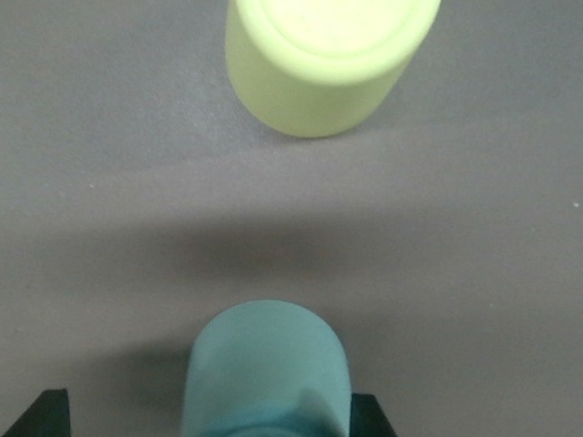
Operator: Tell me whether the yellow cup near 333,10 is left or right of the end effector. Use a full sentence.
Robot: To center on the yellow cup near 333,10, the arm must translate right.
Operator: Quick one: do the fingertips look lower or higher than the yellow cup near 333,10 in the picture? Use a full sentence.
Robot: The fingertips are lower in the picture.
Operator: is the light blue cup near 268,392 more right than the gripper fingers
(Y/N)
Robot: Y.
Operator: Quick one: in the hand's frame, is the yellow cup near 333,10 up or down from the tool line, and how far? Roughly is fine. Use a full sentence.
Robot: The vertical component of the yellow cup near 333,10's offset from the gripper axis, in the wrist image, is 0.12m up.
